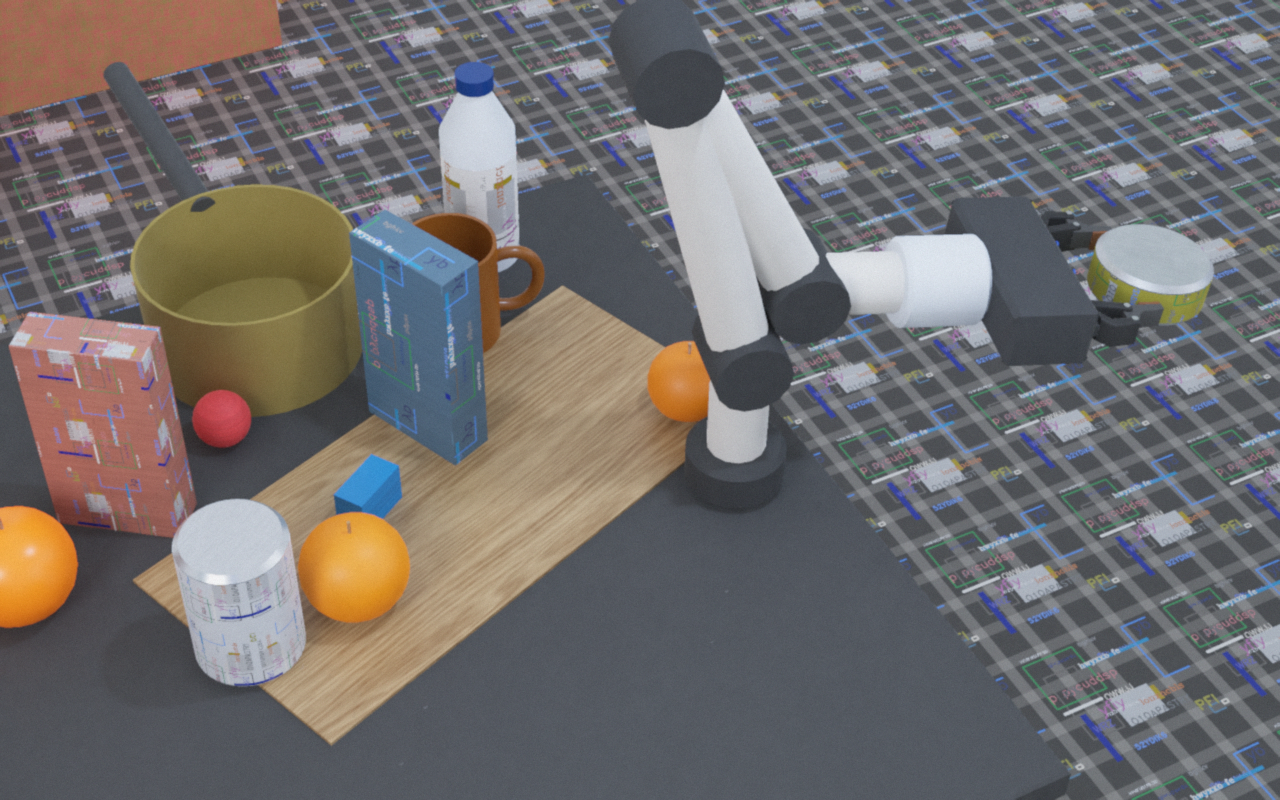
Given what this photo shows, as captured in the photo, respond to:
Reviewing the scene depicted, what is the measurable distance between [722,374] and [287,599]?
326 mm

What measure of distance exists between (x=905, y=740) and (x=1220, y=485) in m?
1.561

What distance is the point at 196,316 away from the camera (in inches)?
61.11

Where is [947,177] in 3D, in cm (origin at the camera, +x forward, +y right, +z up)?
(319.5, 50.9, 36.8)

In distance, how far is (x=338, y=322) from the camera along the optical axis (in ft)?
4.800

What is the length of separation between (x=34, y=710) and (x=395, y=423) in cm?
34.1

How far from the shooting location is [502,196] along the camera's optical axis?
155.5cm

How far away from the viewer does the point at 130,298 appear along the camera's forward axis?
2.942m

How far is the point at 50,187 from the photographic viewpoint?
314.0cm

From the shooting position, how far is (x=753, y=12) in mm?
3554

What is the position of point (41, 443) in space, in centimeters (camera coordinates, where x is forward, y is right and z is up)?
(133.4, -41.4, -3.0)

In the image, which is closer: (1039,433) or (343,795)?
(343,795)

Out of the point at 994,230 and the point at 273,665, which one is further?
the point at 994,230

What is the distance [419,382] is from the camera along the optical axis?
55.27 inches

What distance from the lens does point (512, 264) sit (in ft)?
5.289

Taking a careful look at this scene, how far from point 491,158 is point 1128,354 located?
1.604 metres

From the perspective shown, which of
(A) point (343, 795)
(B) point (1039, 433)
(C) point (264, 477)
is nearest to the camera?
(A) point (343, 795)
